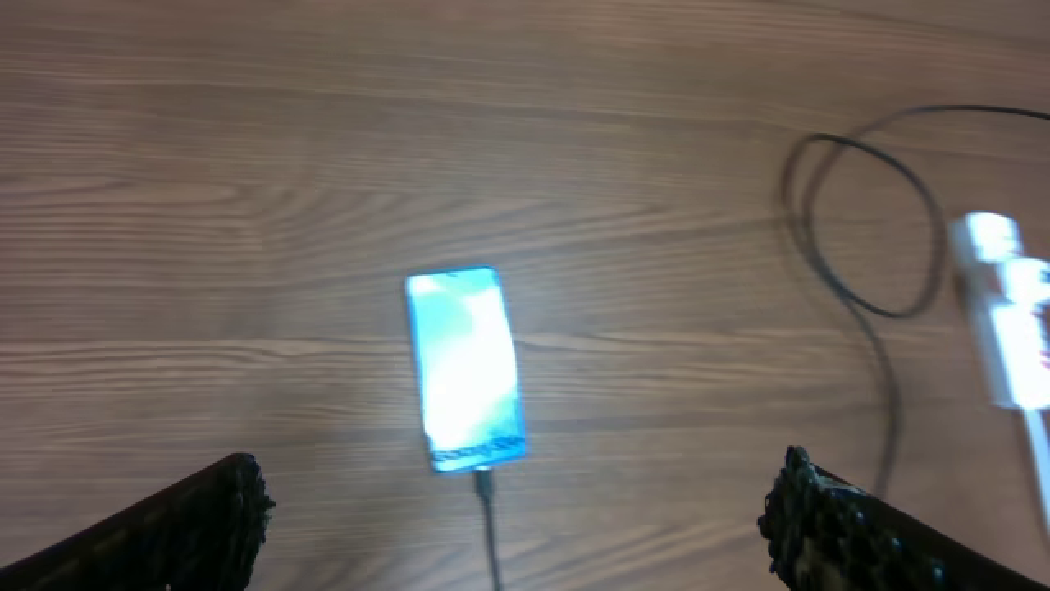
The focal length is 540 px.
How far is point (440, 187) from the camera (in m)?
0.46
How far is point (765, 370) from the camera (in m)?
0.50
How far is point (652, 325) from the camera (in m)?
0.48
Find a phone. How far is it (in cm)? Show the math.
Location: (456, 309)
Edges: (451, 269), (480, 467)
Size in pixels = sqrt((480 - 451)**2 + (467 - 269)**2) = 200 px
Real size ~ 15.8 cm
Depth = focal length * real size / size in pixels = 540 * 15.8 / 200 = 42.7 cm
